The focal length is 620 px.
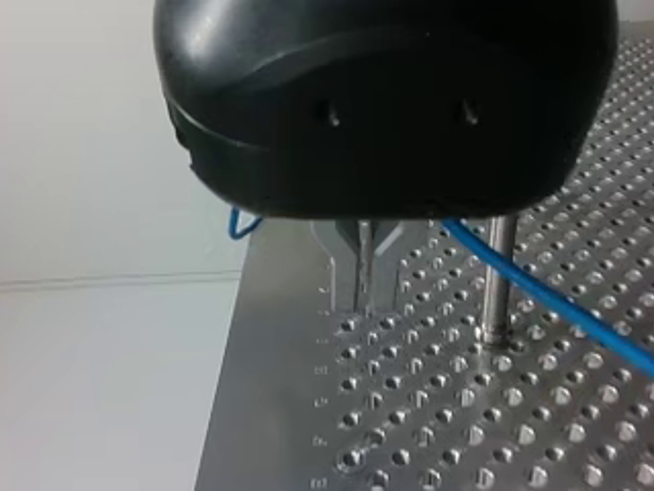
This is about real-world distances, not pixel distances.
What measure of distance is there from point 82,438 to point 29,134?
24.10 inches

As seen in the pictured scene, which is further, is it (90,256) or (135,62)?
(90,256)

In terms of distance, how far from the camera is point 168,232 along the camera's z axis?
4.602 ft

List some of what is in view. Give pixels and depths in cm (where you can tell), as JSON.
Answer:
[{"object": "table", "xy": [450, 410], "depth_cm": 26.6}, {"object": "blue cable", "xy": [595, 326]}, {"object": "upright post", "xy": [495, 297], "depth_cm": 28.5}]

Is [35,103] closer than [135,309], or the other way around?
[35,103]

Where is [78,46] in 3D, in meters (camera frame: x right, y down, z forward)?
(-0.455, -0.365, 1.147)

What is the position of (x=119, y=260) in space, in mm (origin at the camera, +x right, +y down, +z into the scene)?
(-487, 36, 1451)

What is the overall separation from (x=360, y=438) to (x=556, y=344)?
108mm

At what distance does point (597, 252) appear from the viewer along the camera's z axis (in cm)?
35.0

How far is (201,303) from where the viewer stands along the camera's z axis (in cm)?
143.0

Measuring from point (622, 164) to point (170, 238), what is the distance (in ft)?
3.708

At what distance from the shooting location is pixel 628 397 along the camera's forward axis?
0.265 m

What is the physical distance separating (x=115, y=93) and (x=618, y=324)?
1.103 m

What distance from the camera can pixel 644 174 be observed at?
1.369ft

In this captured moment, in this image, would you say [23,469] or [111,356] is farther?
[111,356]

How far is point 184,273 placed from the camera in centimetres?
146.9

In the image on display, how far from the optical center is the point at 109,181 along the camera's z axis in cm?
132.0

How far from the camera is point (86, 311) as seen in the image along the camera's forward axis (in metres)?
1.435
